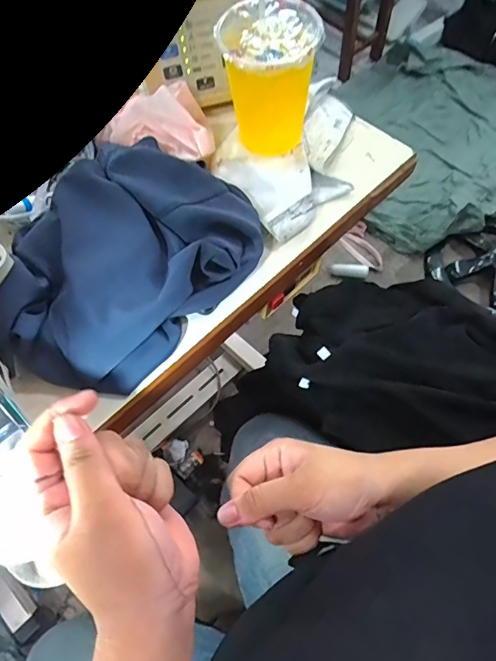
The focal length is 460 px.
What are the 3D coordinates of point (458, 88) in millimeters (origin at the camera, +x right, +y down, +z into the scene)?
(843, -972, 1845)

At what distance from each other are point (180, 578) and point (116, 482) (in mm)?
64

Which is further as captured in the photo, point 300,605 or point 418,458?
point 418,458

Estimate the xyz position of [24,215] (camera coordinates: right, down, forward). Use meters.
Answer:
(-0.257, -0.132, 0.535)

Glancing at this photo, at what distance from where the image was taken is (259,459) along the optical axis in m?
0.357

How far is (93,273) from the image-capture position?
0.451 metres

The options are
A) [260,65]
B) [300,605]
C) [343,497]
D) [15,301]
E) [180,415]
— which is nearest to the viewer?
[300,605]

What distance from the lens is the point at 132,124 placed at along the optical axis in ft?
1.875

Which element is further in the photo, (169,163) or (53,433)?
(169,163)

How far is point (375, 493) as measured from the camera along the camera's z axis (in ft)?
1.059

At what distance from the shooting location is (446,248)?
142.3 cm

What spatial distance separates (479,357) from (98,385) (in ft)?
1.380

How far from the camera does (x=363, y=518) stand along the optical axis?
1.131ft

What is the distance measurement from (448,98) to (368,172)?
1.555 m

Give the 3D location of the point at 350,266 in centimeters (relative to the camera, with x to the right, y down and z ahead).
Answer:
(32.2, -20.1, 144.1)

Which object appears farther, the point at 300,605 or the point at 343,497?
the point at 343,497

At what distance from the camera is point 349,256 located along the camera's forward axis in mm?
1474

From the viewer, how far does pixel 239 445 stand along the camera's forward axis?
0.616 m

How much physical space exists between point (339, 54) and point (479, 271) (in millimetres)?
1173

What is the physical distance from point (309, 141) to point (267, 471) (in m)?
0.468

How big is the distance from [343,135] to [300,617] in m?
0.572

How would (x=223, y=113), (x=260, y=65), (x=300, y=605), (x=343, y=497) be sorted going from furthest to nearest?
(x=223, y=113) > (x=260, y=65) > (x=343, y=497) > (x=300, y=605)

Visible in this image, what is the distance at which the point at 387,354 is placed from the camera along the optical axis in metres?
0.532
